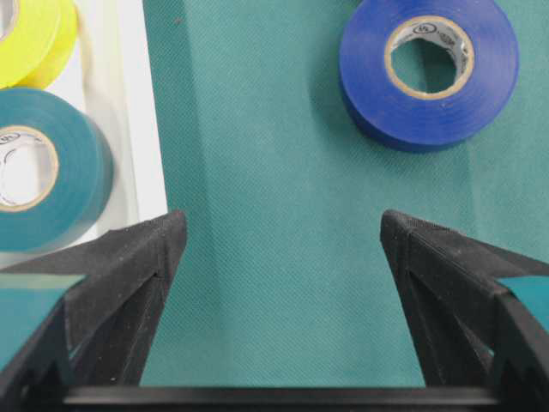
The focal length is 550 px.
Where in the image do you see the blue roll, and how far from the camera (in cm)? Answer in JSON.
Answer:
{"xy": [430, 74], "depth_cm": 24.6}

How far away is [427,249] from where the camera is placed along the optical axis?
0.121 metres

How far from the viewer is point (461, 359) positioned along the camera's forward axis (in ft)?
0.406

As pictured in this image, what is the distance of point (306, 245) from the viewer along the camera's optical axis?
23.9 cm

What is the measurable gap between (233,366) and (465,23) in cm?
17.5

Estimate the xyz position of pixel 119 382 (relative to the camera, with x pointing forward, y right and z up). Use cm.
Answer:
(12.5, -3.3, -4.1)

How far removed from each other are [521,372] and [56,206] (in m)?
0.192

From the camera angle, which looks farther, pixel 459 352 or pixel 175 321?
pixel 175 321

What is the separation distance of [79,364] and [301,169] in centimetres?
14.2

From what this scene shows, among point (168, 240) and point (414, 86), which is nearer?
point (168, 240)

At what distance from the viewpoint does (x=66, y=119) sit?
23.1 cm

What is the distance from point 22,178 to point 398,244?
0.180 meters

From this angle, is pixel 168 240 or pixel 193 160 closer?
pixel 168 240

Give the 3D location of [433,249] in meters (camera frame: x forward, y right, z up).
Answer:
(0.119, 0.037, -0.010)

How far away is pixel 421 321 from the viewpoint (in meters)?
0.132

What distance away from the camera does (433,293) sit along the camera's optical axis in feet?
0.423

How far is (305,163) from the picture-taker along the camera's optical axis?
24.4 cm

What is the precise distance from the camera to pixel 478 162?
24.0 cm
